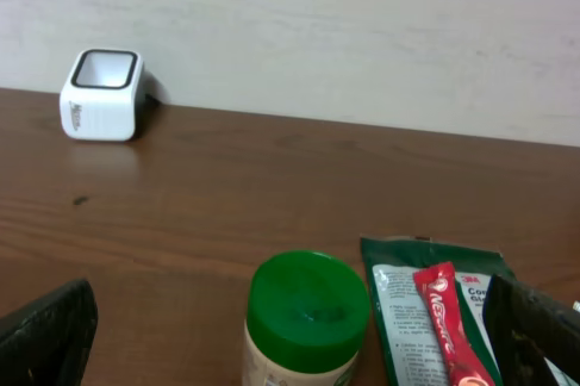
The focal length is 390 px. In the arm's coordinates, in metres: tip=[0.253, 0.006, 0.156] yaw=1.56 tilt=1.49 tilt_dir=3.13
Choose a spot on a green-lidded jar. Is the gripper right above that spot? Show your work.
Green-lidded jar: at (307, 313)
Where the gripper would land: below the image
Error right in the image ≈ 0.018 m
Error up in the image ≈ 0.071 m
Image right, in the arm's axes = (cos(yaw), sin(yaw)) = (cos(1.56), sin(1.56)) = (0.011, 1.000)
Image up, in the arm's axes = (-sin(yaw), cos(yaw)) = (-1.000, 0.011)
Move = error right · image right + error up · image up = 0.018 · (0.011, 1.000) + 0.071 · (-1.000, 0.011) = (-0.071, 0.019) m
Goal = tip + move = (0.253, 0.006) + (-0.071, 0.019) = (0.182, 0.025) m
Distance to move = √((-0.071)² + 0.019²) = 0.073 m
Lined up (within 0.02 m)? 0.073 ≥ 0.02, so no
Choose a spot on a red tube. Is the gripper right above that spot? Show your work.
Red tube: at (435, 279)
Where the gripper would land: below the image
Error right in the image ≈ 0.128 m
Error up in the image ≈ 0.158 m
Image right, in the arm's axes = (cos(yaw), sin(yaw)) = (cos(1.56), sin(1.56)) = (0.011, 1.000)
Image up, in the arm's axes = (-sin(yaw), cos(yaw)) = (-1.000, 0.011)
Move = error right · image right + error up · image up = 0.128 · (0.011, 1.000) + 0.158 · (-1.000, 0.011) = (-0.157, 0.130) m
Goal = tip + move = (0.253, 0.006) + (-0.157, 0.130) = (0.096, 0.136) m
Distance to move = √((-0.157)² + 0.130²) = 0.204 m
Lined up (within 0.02 m)? 0.204 ≥ 0.02, so no
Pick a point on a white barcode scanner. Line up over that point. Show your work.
White barcode scanner: at (104, 93)
Where the gripper would land: below the image
Error right in the image ≈ -0.214 m
Error up in the image ≈ 0.384 m
Image right, in the arm's axes = (cos(yaw), sin(yaw)) = (cos(1.56), sin(1.56)) = (0.011, 1.000)
Image up, in the arm's axes = (-sin(yaw), cos(yaw)) = (-1.000, 0.011)
Move = error right · image right + error up · image up = -0.214 · (0.011, 1.000) + 0.384 · (-1.000, 0.011) = (-0.386, -0.210) m
Goal = tip + move = (0.253, 0.006) + (-0.386, -0.210) = (-0.133, -0.204) m
Distance to move = √((-0.386)² + (-0.210)²) = 0.439 m
Already lined up (within 0.02 m)? 0.439 ≥ 0.02, so no
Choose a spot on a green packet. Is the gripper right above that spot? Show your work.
Green packet: at (398, 255)
Where the gripper would land: below the image
Error right in the image ≈ 0.116 m
Error up in the image ≈ 0.207 m
Image right, in the arm's axes = (cos(yaw), sin(yaw)) = (cos(1.56), sin(1.56)) = (0.011, 1.000)
Image up, in the arm's axes = (-sin(yaw), cos(yaw)) = (-1.000, 0.011)
Move = error right · image right + error up · image up = 0.116 · (0.011, 1.000) + 0.207 · (-1.000, 0.011) = (-0.206, 0.118) m
Goal = tip + move = (0.253, 0.006) + (-0.206, 0.118) = (0.047, 0.124) m
Distance to move = √((-0.206)² + 0.118²) = 0.237 m
Lined up (within 0.02 m)? 0.237 ≥ 0.02, so no
